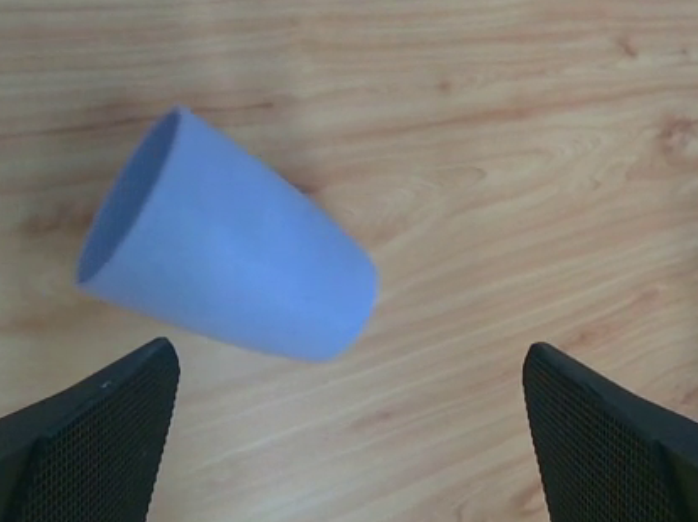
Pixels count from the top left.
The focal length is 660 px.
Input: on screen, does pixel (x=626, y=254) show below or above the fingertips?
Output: Above
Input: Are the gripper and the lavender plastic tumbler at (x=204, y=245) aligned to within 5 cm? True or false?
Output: False
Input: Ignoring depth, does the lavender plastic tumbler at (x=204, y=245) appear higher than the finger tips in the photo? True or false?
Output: True
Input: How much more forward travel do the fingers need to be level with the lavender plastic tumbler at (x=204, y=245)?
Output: 6.8 cm
